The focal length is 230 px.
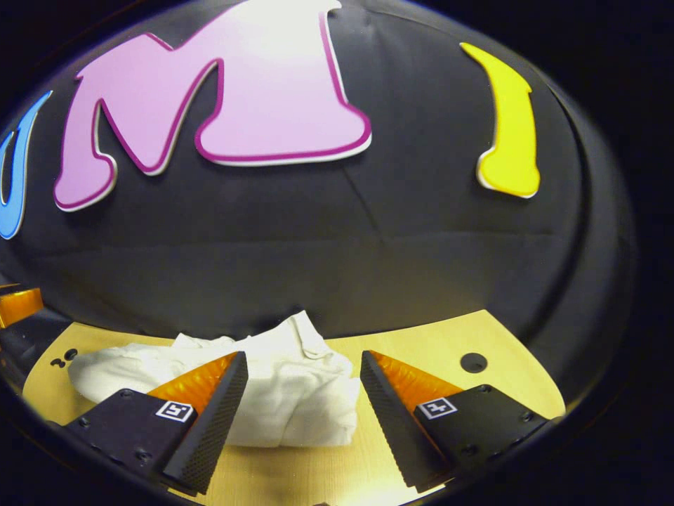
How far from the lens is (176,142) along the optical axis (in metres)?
0.140

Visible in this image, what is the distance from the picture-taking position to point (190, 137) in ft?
0.471

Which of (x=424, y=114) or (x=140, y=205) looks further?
(x=424, y=114)

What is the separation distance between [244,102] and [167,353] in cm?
43.9

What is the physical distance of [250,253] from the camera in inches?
9.17

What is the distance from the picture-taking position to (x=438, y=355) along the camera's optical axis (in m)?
0.334

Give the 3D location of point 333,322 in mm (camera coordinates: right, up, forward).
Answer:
(-2, -125, 342)

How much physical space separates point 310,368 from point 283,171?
0.994 ft

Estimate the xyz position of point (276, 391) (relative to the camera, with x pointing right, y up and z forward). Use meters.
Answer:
(-0.073, -0.217, 0.247)

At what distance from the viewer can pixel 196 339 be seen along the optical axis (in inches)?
12.57

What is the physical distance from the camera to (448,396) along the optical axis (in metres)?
0.074

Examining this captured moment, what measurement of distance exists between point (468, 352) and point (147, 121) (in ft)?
1.911

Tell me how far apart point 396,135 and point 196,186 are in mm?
203

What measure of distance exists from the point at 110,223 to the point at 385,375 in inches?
12.37

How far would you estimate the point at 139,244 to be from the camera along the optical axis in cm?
18.7

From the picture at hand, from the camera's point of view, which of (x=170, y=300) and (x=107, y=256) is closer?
(x=107, y=256)

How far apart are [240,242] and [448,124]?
0.282 meters

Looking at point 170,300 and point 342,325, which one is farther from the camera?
point 342,325

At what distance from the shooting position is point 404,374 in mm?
105

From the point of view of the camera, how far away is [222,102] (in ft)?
0.439

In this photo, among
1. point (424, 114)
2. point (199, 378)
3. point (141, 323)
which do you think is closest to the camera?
point (199, 378)

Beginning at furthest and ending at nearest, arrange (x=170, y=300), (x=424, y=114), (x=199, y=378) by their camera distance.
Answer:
(x=170, y=300) → (x=424, y=114) → (x=199, y=378)

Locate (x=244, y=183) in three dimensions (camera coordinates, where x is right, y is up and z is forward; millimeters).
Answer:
(-82, 74, 186)
